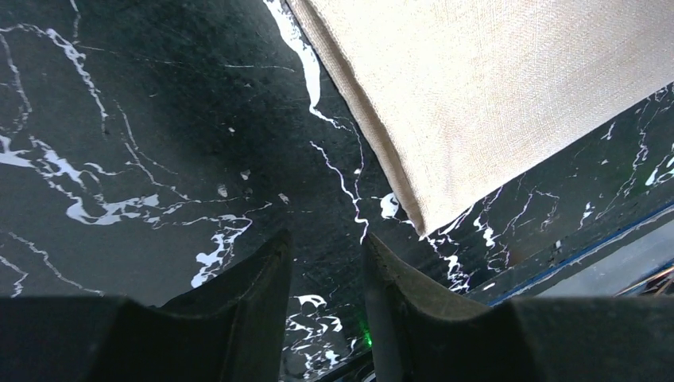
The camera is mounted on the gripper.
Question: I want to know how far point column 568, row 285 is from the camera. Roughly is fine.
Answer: 0.44 m

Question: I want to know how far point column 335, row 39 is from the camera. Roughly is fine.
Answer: 0.12 m

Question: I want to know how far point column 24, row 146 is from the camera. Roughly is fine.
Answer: 0.11 m

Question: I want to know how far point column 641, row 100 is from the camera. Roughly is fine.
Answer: 0.21 m

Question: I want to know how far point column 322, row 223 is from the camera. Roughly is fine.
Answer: 0.18 m

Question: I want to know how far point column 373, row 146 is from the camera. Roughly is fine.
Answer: 0.15 m

